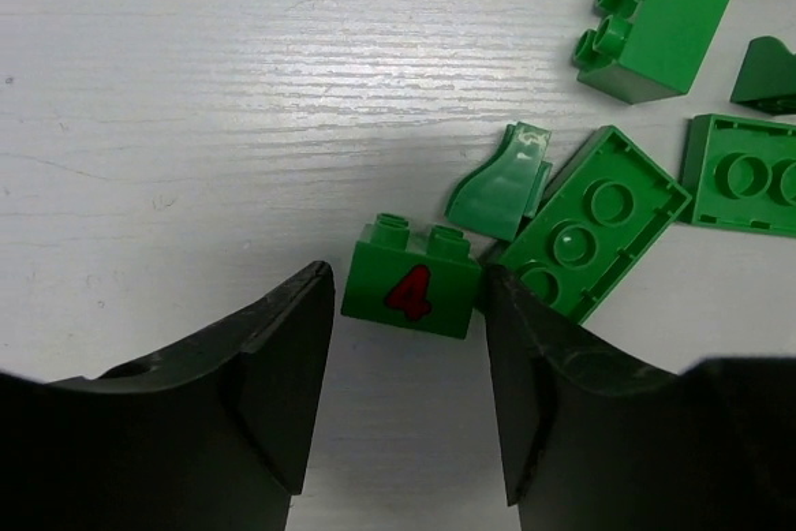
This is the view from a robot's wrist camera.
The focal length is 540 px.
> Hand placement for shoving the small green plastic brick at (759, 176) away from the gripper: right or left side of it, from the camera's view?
left
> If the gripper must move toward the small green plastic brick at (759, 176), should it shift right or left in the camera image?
right
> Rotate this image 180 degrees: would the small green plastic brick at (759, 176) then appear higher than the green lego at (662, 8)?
yes
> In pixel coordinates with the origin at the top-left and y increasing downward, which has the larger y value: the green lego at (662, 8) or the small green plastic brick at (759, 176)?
the small green plastic brick
